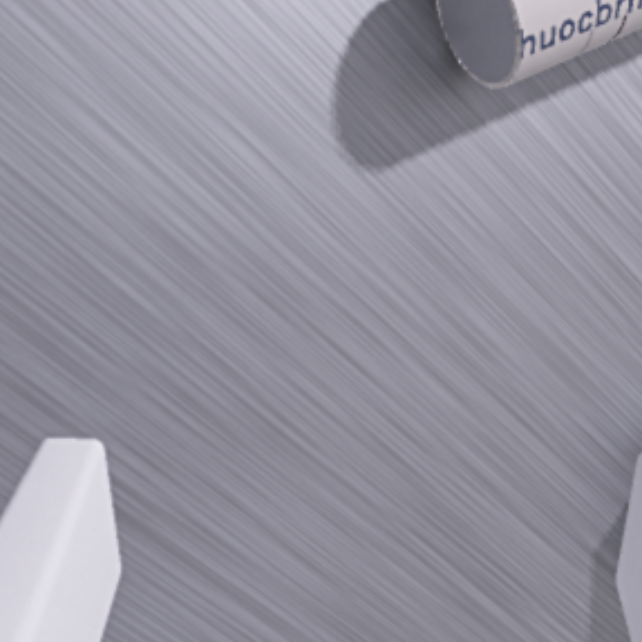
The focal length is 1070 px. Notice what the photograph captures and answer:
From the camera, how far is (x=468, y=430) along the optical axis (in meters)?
0.172

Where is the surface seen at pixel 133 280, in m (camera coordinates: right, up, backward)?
(-0.026, 0.006, -0.149)

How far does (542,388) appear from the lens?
17.7cm

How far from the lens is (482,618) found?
0.178 metres

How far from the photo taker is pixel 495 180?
16.8 centimetres

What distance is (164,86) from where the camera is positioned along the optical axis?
0.483ft

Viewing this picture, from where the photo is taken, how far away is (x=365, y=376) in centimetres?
16.4

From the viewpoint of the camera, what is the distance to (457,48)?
15.9 centimetres

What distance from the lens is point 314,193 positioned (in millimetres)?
157

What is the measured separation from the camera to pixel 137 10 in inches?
5.69
